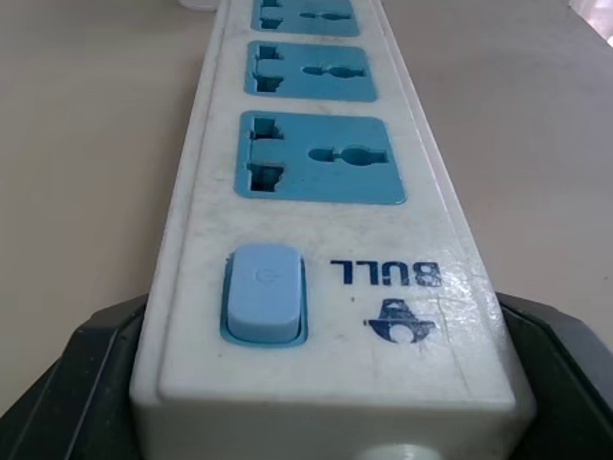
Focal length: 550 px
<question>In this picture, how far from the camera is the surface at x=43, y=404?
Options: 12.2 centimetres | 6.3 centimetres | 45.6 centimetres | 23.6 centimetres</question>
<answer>6.3 centimetres</answer>
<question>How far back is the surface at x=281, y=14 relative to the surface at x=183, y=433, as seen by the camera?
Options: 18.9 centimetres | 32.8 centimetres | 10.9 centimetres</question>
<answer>10.9 centimetres</answer>
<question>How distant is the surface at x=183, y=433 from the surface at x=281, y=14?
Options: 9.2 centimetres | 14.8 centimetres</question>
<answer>14.8 centimetres</answer>
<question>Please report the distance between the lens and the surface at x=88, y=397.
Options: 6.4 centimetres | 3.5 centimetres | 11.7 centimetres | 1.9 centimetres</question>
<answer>6.4 centimetres</answer>
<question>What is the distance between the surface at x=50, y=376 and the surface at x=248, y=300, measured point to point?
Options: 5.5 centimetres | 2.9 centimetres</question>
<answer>2.9 centimetres</answer>
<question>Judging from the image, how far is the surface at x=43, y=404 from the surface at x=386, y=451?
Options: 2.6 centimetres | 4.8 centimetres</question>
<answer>4.8 centimetres</answer>
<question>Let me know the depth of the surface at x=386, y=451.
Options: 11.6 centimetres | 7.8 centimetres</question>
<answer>7.8 centimetres</answer>
